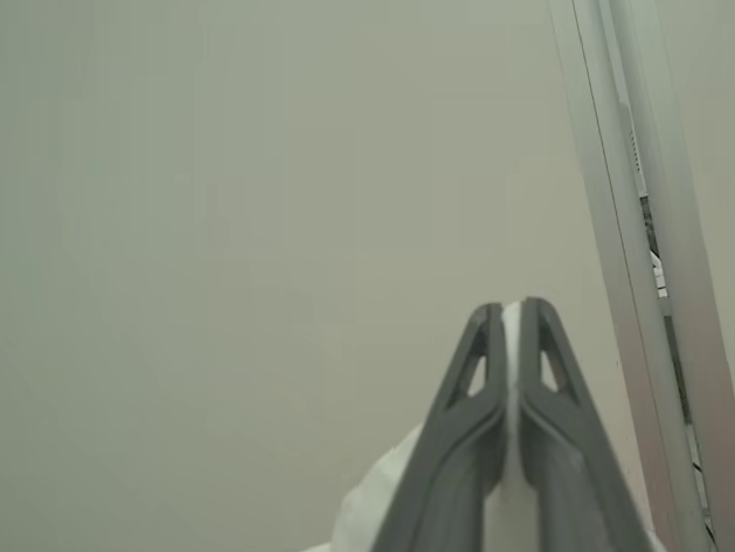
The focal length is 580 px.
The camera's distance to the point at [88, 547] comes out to 23 inches.
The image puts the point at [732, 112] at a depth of 12 inches.
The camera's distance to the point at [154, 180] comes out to 20 inches.
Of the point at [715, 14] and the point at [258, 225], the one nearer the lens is the point at [715, 14].
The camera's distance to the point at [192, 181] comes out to 20 inches.
